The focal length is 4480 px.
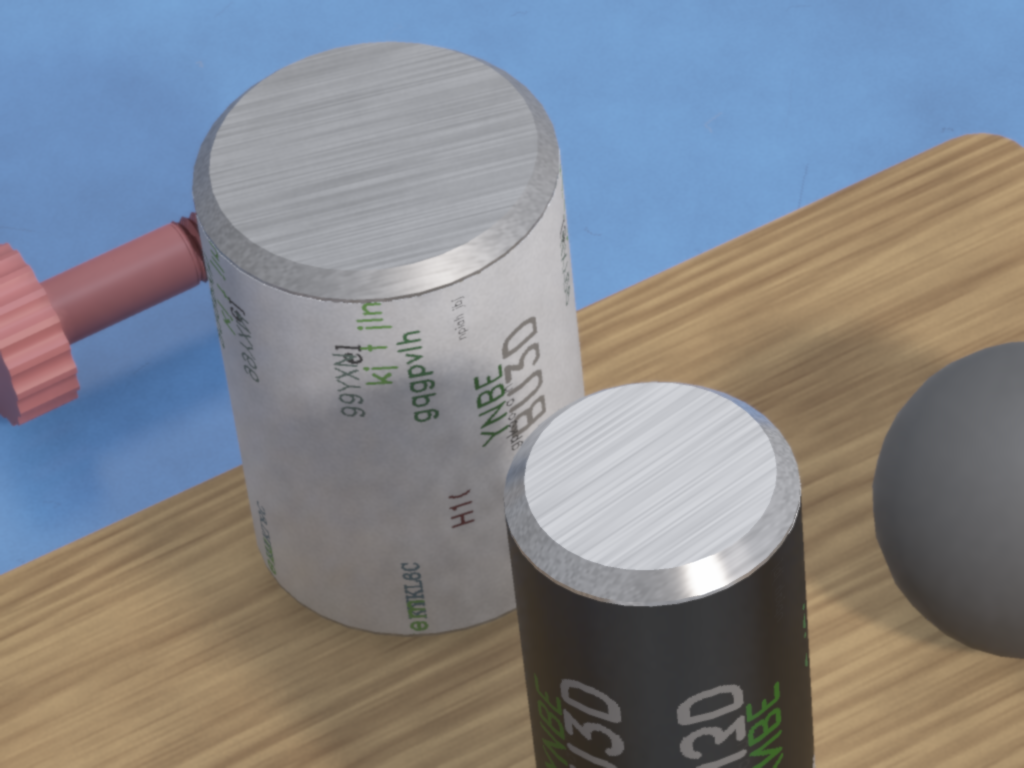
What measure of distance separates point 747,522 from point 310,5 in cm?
34.0

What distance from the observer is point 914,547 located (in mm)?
902

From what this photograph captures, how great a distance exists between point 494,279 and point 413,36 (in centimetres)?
21.3

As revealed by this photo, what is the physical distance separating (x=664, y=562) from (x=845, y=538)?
0.603 ft

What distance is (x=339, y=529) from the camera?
92.5cm

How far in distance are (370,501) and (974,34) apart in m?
0.231

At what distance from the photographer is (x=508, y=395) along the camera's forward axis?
0.904 metres

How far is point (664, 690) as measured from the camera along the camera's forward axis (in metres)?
0.799

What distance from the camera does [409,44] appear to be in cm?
91.6

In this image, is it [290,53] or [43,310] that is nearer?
[43,310]

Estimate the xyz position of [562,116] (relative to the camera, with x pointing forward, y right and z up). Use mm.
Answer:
(1059, 12, 63)

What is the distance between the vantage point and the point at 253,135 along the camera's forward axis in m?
0.901

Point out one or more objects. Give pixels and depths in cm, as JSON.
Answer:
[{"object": "can", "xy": [388, 323], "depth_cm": 87.7}]

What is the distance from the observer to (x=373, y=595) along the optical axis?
3.077 ft

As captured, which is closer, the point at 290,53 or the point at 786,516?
the point at 786,516

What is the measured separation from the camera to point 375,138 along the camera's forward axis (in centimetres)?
89.8

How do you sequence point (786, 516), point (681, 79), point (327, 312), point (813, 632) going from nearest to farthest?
point (786, 516) → point (327, 312) → point (813, 632) → point (681, 79)

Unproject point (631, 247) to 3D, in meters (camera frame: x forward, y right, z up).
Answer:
(1.027, 0.027, 0.031)
